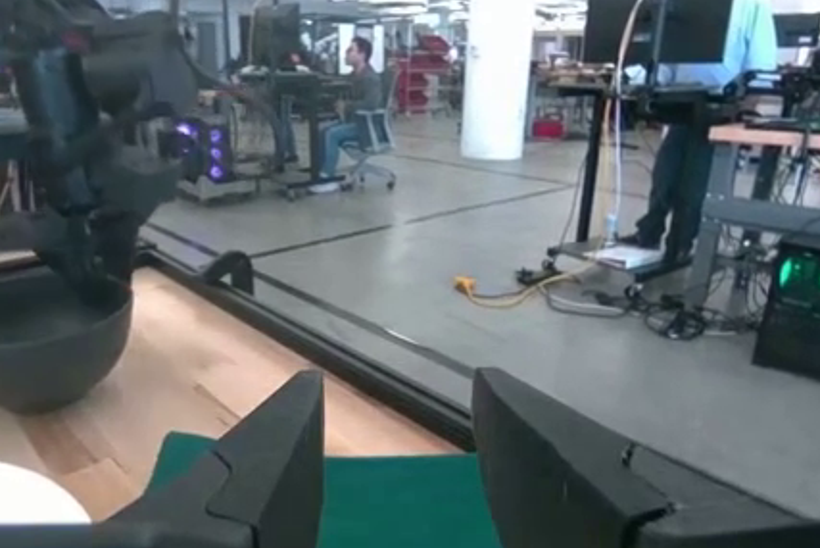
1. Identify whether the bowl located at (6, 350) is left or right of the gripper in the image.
Left
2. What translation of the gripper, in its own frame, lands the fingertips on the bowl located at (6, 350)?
0.235 m left, 0.133 m down, 0.277 m forward
